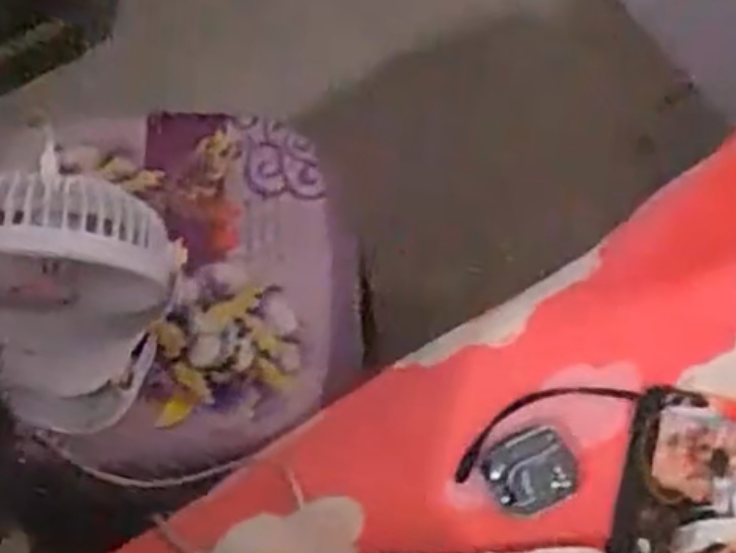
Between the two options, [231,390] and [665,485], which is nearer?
[665,485]

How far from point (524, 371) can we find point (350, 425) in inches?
4.90

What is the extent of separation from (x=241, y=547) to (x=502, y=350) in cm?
21.5

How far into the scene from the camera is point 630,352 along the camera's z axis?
663mm

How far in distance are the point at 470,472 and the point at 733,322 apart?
20.4cm

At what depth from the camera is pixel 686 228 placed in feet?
2.282

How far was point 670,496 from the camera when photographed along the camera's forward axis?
65.3cm

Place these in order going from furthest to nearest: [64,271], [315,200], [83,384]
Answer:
[315,200] → [83,384] → [64,271]

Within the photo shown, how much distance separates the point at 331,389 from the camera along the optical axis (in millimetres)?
734

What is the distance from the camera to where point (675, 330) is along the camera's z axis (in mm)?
666

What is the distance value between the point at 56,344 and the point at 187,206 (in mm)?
160

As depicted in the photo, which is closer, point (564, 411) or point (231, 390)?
point (564, 411)

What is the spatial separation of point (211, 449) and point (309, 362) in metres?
0.095

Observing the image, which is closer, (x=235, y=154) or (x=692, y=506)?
(x=692, y=506)

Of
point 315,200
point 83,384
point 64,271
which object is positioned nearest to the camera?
point 64,271

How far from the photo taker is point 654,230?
703 millimetres

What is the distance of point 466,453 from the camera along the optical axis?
648 mm

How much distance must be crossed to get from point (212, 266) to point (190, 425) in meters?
0.127

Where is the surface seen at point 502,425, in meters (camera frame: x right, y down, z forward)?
(0.087, 0.097, 0.653)

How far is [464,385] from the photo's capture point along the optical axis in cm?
67.6

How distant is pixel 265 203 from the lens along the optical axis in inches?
31.11

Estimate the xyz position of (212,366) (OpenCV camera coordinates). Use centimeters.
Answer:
(-11.5, 6.7, 74.4)

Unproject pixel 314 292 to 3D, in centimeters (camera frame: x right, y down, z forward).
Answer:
(-4.1, 1.2, 76.5)
